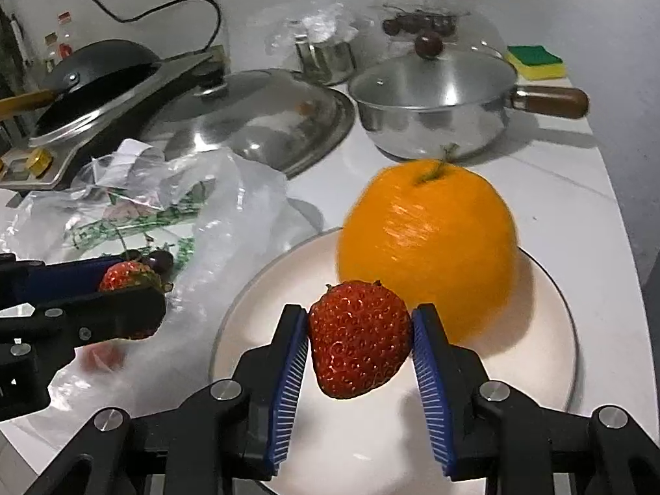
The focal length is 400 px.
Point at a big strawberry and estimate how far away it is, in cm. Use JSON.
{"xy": [358, 323], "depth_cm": 10.8}
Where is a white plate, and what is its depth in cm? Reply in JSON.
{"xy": [362, 466], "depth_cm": 15.7}
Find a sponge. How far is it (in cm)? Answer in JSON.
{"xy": [531, 62], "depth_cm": 49.1}
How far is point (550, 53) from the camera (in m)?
0.510
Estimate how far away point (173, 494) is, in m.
0.047
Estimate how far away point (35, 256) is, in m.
0.299
